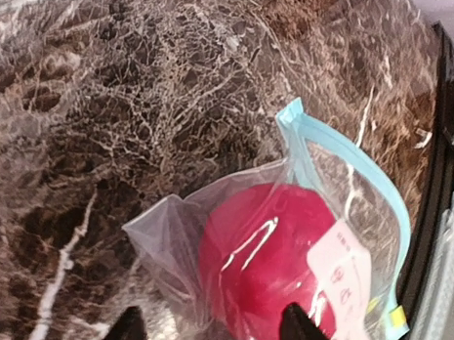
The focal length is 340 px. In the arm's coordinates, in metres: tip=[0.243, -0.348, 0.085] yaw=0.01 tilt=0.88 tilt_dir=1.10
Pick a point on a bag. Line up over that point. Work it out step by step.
Bag: at (308, 230)
Spot straight below the gripper: (143, 295)
Error right in the picture ≈ 0.040 m
Error up in the picture ≈ 0.028 m
Picture right, in the arm's axes = (cos(yaw), sin(yaw)) = (cos(0.01), sin(0.01)) = (1.000, 0.010)
Picture up, in the arm's axes = (-sin(yaw), cos(yaw)) = (-0.010, 1.000)
Move = error right * picture right + error up * picture up = 0.040 * (1.000, 0.010) + 0.028 * (-0.010, 1.000) = (0.040, 0.028) m
Goal = tip + move = (0.243, -0.348) + (0.040, 0.028) = (0.283, -0.320) m
Length of the move = sqrt(0.040^2 + 0.028^2) = 0.049 m
Lined up already (within 0.02 m)? 0.049 >= 0.02, so no
